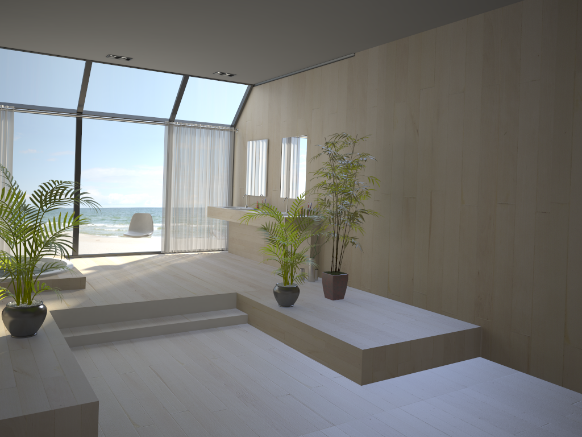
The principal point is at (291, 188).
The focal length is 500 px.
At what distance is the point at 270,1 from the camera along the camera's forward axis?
4354 mm

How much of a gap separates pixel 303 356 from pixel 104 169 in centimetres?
1464

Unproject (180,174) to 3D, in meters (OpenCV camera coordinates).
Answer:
(-1.77, -0.22, 8.08)

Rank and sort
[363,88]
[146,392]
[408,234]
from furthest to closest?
[363,88]
[408,234]
[146,392]

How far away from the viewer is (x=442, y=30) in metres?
4.84

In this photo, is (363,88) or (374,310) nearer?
(374,310)

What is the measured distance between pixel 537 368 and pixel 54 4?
17.0 ft

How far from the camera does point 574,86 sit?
12.3 feet

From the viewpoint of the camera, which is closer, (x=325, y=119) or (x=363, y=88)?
(x=363, y=88)

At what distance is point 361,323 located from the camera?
437cm

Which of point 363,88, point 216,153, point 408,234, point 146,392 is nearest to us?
point 146,392

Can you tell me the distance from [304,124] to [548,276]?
3.76 metres

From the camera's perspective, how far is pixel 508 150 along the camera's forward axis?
4.21 metres

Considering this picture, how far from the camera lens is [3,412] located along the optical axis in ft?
8.28

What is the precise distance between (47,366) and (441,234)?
345 centimetres

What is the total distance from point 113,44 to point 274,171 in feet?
9.19

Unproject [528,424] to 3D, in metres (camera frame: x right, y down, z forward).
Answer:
(1.49, 1.48, 3.16)

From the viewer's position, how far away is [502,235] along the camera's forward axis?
13.9 ft

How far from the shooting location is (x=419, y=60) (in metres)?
5.08

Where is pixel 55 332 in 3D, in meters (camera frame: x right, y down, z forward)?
(-1.79, 1.10, 3.83)

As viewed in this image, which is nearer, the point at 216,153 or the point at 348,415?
the point at 348,415

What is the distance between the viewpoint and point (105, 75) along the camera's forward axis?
56.3 ft

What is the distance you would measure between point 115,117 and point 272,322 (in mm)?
4414
